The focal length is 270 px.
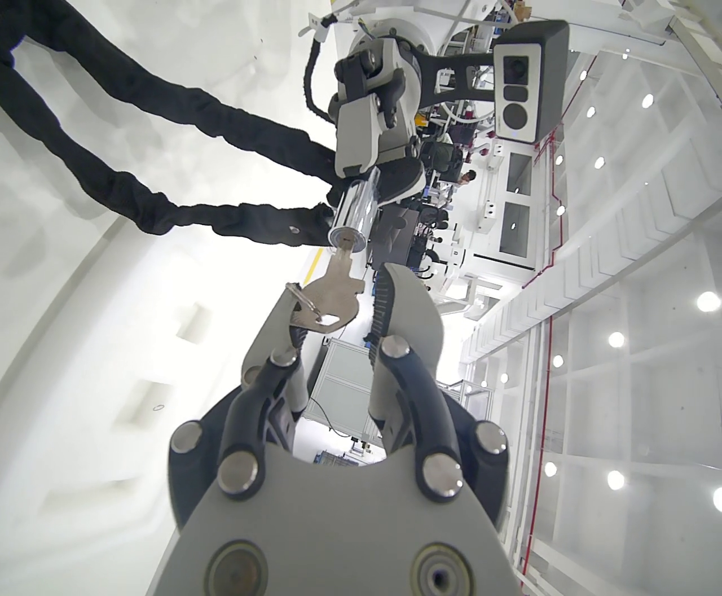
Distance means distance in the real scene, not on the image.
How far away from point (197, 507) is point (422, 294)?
9.0 centimetres

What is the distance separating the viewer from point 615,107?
3.70m

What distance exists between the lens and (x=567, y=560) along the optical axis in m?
2.37

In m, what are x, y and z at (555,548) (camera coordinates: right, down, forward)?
(2.289, 2.877, 2.634)

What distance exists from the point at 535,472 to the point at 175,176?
4.80m

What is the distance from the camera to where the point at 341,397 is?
301.0 centimetres

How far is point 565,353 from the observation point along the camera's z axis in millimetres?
3528

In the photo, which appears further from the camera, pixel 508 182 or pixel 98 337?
pixel 508 182

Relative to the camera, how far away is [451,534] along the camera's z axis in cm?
4.9

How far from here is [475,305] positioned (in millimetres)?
5684

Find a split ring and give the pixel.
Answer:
(306, 302)

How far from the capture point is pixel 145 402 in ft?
0.84

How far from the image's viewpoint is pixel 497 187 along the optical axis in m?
5.55

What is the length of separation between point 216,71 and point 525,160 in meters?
7.21

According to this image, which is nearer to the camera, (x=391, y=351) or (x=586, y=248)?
(x=391, y=351)

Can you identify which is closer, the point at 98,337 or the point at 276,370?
the point at 276,370

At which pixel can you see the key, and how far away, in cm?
(334,296), 11.4 cm

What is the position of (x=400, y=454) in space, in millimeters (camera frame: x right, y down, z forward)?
(12, 40, 63)

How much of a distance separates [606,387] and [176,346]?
13.064 feet

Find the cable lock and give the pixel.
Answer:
[353,216]
